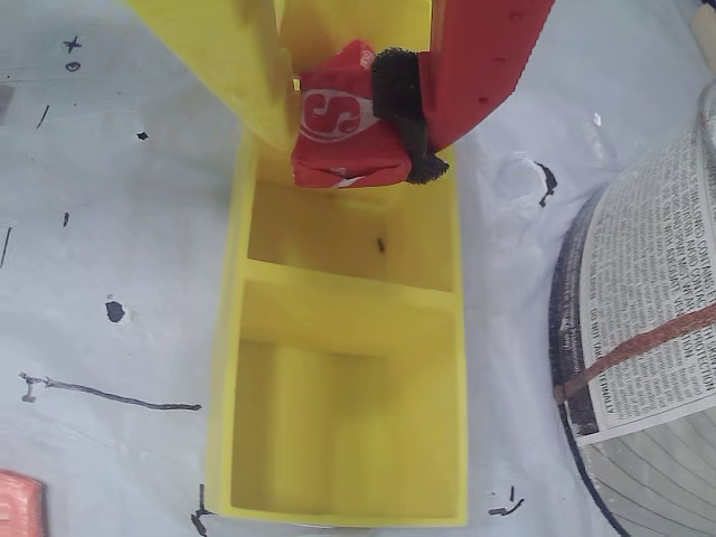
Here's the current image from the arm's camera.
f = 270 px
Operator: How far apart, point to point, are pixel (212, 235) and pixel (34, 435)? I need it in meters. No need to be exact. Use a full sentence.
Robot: distance from pixel (212, 235) to pixel (34, 435) is roughly 0.15 metres
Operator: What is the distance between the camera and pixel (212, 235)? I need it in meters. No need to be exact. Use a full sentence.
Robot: Judging by eye, pixel (212, 235) is 0.19 metres from the camera.
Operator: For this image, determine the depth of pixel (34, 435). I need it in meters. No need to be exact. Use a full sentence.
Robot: In camera coordinates, pixel (34, 435) has a depth of 0.15 metres.
